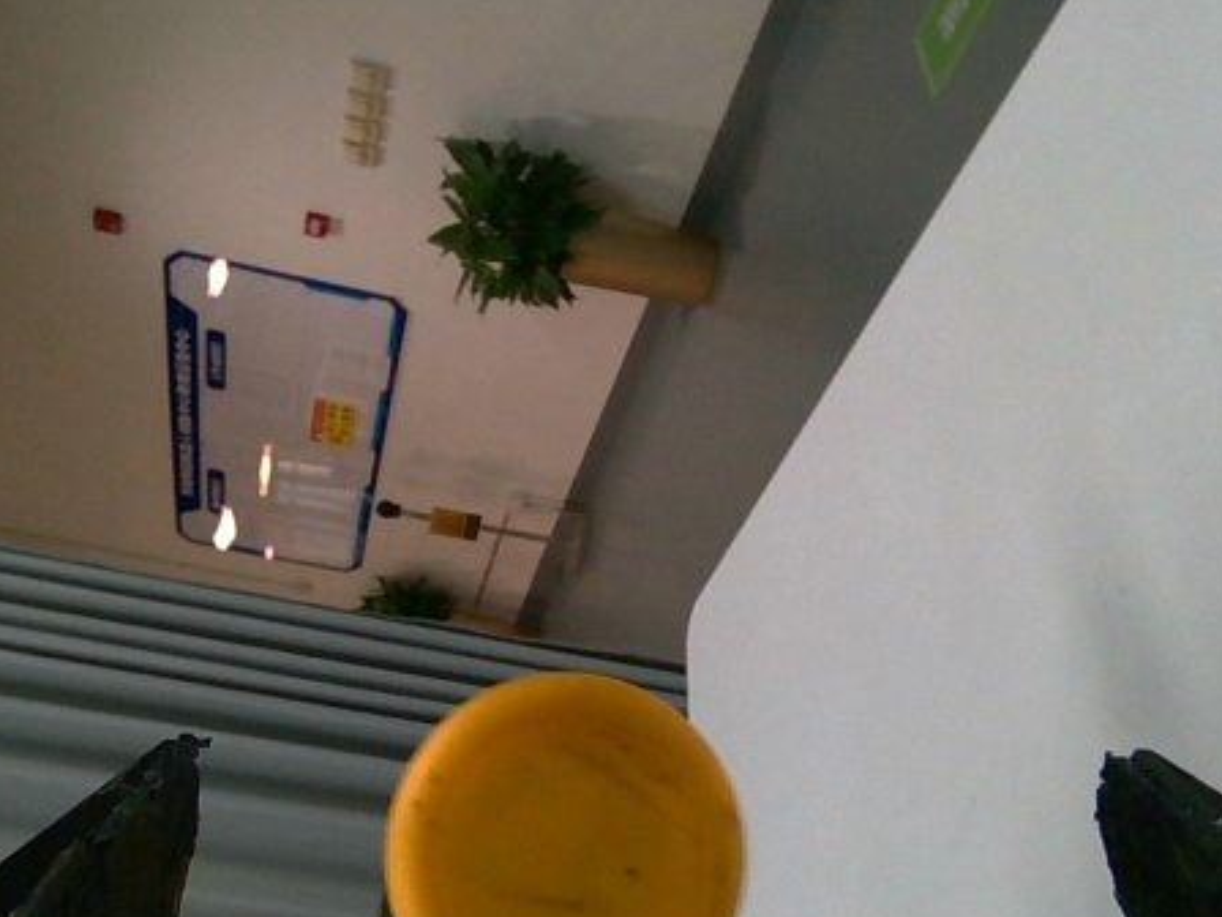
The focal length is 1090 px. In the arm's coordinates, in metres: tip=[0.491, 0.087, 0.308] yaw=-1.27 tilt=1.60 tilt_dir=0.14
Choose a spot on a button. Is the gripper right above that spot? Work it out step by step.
Button: at (568, 855)
Spot straight below the gripper: right of the image
Gap right in the image: about -0.015 m
Gap up in the image: about 0.006 m
Image right, in the arm's axes = (cos(yaw), sin(yaw)) = (cos(-1.27), sin(-1.27)) = (0.296, -0.955)
Image up, in the arm's axes = (-sin(yaw), cos(yaw)) = (0.955, 0.296)
Move = gap right * image right + gap up * image up = -0.015 * (0.296, -0.955) + 0.006 * (0.955, 0.296) = (0.001, 0.016) m
New position = tip + move = (0.491, 0.087) + (0.001, 0.016) = (0.492, 0.103) m
Distance to move = sqrt(0.001^2 + 0.016^2) = 0.016 m
Lined up (within 0.02 m)? 0.016 < 0.02, so yes
